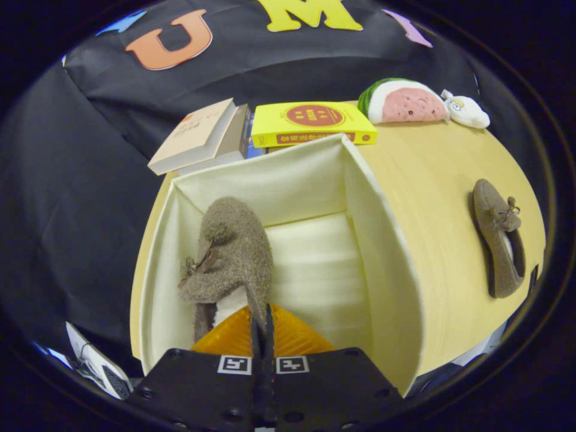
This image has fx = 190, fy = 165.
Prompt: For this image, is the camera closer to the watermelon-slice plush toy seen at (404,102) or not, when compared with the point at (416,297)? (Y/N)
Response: N

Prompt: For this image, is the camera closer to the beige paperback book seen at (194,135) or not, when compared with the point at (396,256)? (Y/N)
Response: N

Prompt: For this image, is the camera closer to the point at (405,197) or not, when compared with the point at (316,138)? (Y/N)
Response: Y

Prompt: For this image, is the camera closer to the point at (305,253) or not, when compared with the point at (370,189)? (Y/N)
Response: N

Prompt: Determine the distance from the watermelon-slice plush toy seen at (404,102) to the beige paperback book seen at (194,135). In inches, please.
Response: 20.5 in

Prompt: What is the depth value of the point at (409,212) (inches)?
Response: 10.6 in

